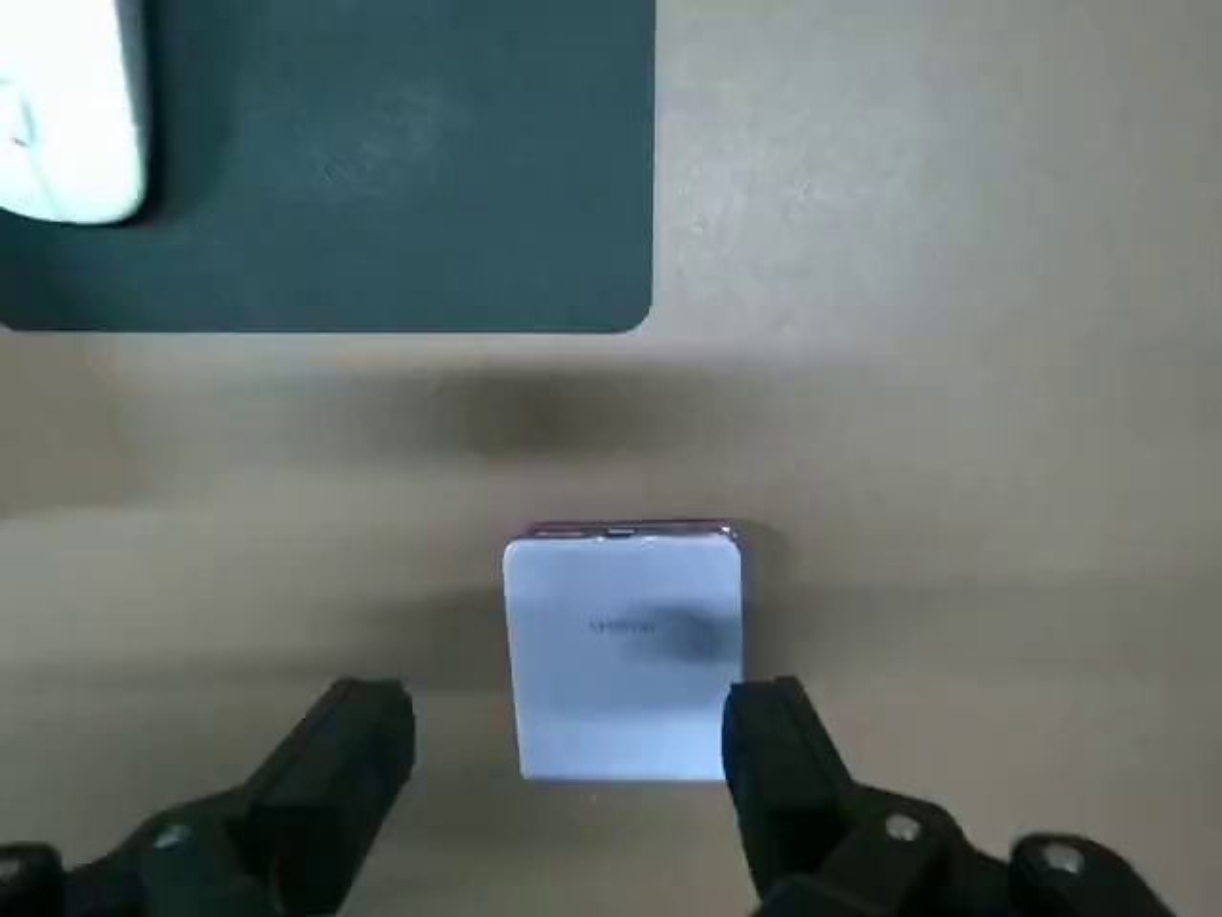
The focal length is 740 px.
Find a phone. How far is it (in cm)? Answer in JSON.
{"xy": [621, 652], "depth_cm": 23.2}
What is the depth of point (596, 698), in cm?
23.6
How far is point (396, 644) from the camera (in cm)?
25.4
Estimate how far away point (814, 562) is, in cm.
24.2
